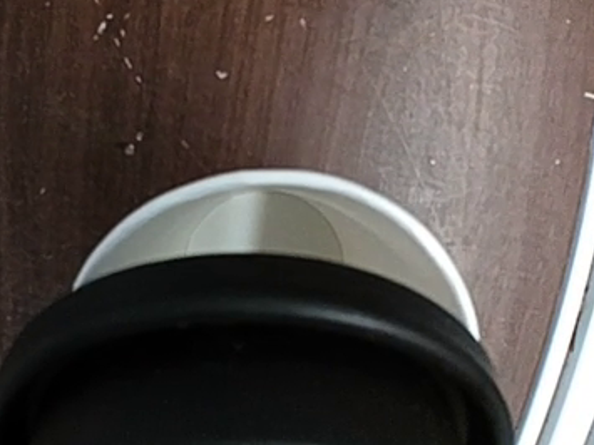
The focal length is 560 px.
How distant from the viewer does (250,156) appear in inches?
8.25

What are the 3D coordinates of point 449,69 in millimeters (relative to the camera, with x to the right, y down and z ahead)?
(60, -60, 209)

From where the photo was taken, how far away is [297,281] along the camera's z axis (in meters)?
0.064

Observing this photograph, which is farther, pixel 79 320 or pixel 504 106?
pixel 504 106

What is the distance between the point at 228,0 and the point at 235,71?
2.7 cm

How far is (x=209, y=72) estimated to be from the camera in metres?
0.204

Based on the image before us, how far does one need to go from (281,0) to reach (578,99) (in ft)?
0.418

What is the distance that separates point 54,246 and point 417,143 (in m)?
0.148

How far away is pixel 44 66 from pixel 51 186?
48 mm

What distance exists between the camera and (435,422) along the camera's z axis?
67mm

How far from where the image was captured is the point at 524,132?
0.215 m

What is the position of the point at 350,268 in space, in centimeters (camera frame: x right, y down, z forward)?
(0.7, 0.6, 6.8)

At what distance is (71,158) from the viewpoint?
0.670 ft

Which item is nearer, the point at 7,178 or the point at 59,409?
the point at 59,409

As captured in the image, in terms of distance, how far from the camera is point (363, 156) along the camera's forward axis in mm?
212

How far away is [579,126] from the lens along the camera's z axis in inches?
8.52

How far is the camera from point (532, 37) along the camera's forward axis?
209 mm

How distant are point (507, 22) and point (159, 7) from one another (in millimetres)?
136

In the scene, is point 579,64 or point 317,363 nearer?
point 317,363

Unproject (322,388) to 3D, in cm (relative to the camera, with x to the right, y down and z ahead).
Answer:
(0.3, 1.9, 6.1)

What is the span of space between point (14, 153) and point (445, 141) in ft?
0.555
